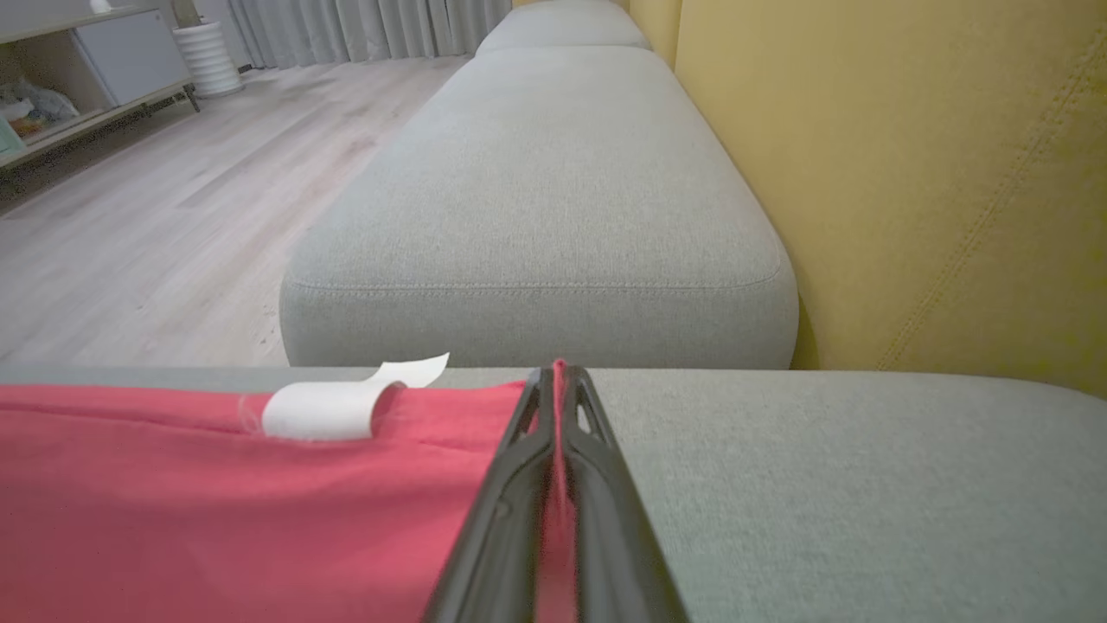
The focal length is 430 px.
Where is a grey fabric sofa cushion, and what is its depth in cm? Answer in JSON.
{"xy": [547, 232], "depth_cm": 43.1}
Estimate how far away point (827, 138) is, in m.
0.435
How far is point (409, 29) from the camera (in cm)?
285.1
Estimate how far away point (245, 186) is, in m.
1.445
